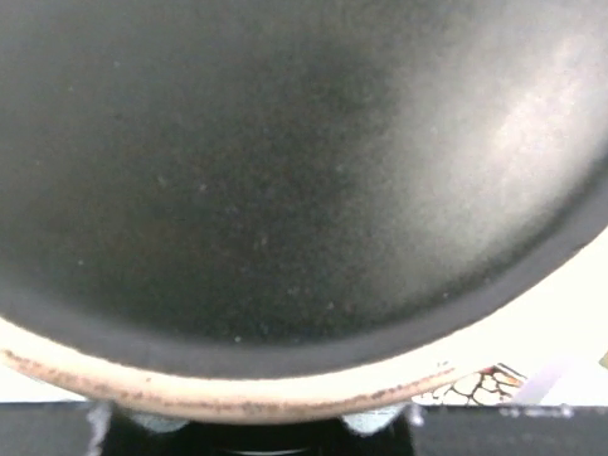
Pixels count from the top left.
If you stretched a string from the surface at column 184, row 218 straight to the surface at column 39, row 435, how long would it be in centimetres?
Approx. 3.0 cm
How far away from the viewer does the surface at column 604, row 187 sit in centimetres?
Approx. 5.7 cm
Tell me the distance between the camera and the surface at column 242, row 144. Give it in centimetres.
Approx. 5.8 cm
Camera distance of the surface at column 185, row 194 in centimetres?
Approx. 5.8 cm
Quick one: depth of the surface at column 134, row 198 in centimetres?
Approx. 5.7 cm
